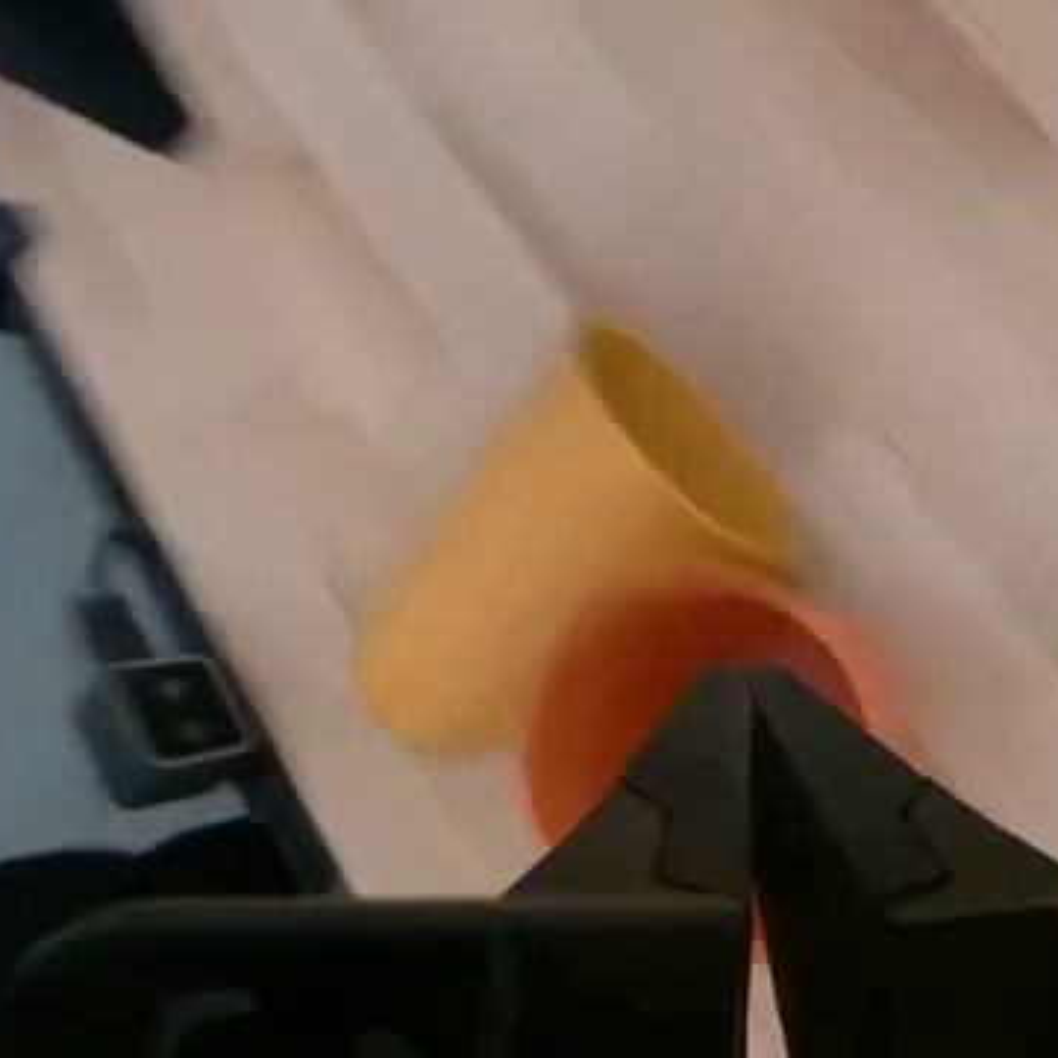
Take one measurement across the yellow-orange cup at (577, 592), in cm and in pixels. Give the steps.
Physical size: about 12.5 cm
Edge pixels: (454, 751), (716, 415)
Size in the image = sqrt((716 - 454)^2 + (751 - 415)^2) = 426 px
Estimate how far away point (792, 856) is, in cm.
8.0
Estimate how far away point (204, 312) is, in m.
0.390
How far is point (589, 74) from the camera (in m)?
0.326
